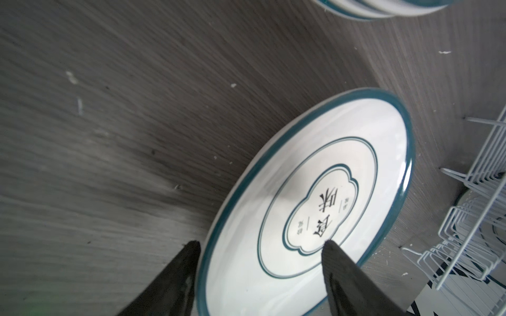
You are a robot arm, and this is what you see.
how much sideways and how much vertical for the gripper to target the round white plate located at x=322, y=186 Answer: Right 1.8 inches, up 0.5 inches
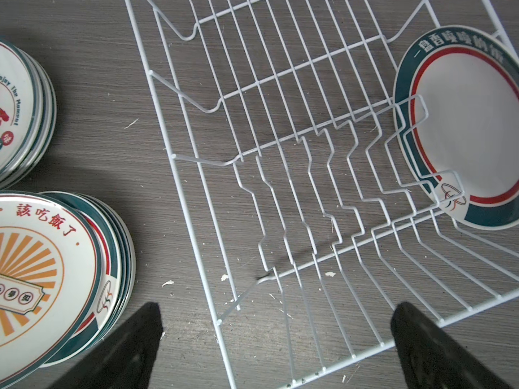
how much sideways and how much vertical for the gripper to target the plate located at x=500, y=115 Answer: Right 6.7 inches, up 1.7 inches
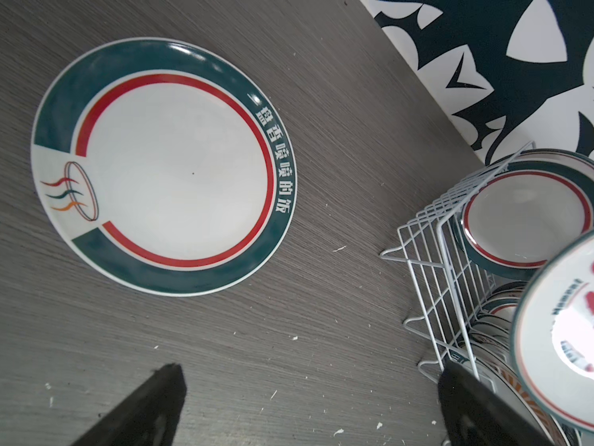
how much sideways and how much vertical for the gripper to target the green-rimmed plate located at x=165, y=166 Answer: Left 4.5 inches, up 1.3 inches
